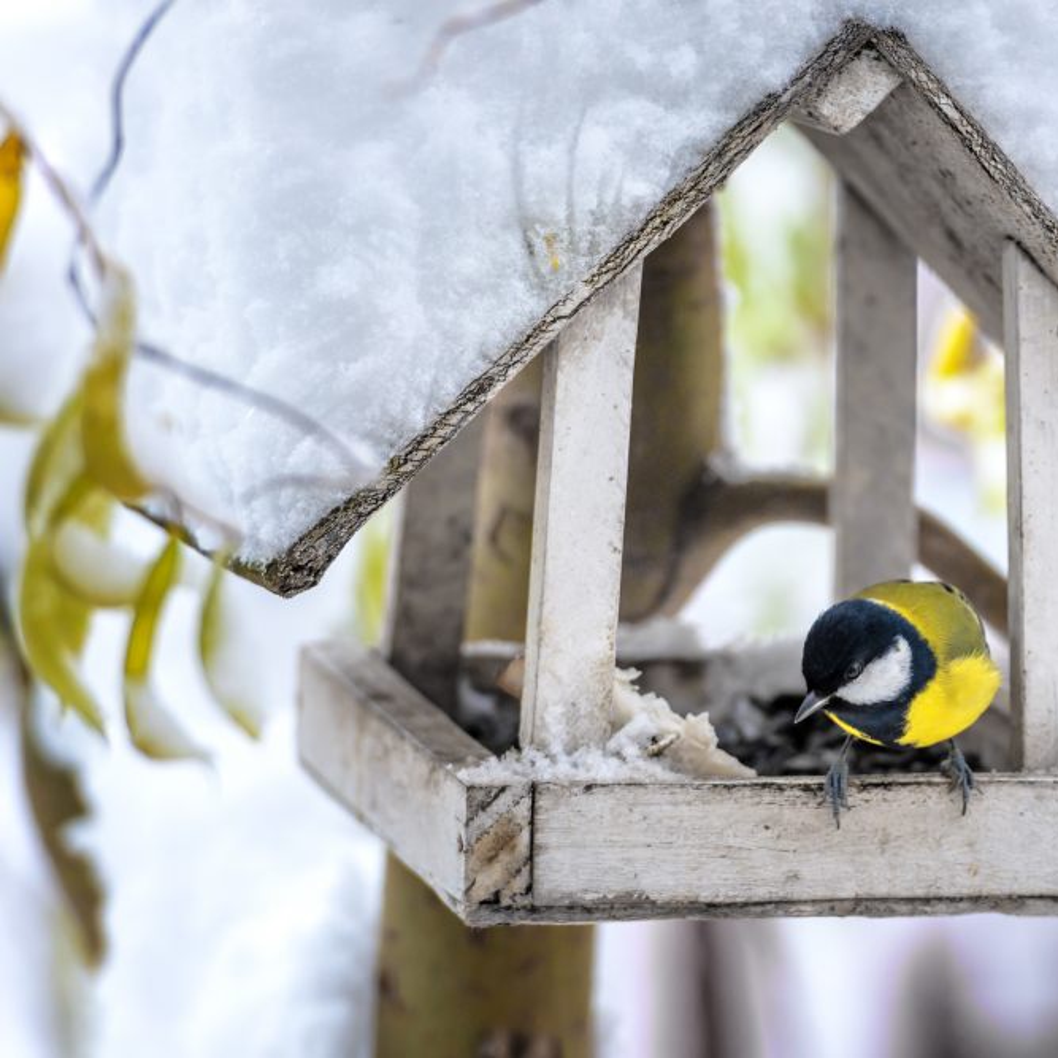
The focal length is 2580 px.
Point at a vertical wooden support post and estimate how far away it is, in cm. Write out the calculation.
Location: (1050, 514)
Endpoints: (1012, 243), (1055, 766)
Apparent span = √((1055 - 1012)² + (766 - 243)²) = 525 px
Real span ≈ 21.4 cm
Distance from the camera = focal length · real span / apparent span = 2580 · 21.4 / 525 = 105.2 cm
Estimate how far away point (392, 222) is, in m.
0.95
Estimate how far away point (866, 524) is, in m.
1.36
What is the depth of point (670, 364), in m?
1.43
